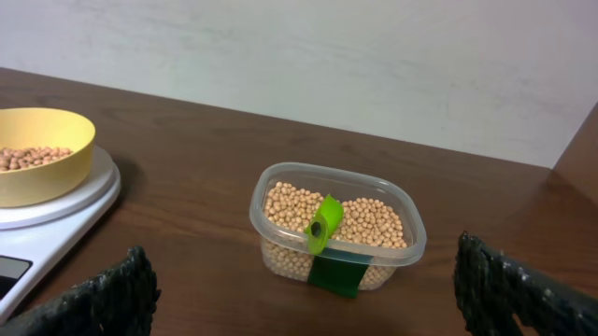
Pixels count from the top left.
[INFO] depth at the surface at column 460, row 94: 58.8cm
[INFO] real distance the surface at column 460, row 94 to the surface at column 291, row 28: 34.9cm
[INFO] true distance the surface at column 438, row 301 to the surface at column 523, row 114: 49.8cm
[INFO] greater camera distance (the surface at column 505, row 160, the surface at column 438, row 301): The surface at column 505, row 160
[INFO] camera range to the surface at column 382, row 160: 55.2cm
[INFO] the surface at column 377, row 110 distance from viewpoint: 60.7cm
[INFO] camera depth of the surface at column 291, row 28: 53.2cm
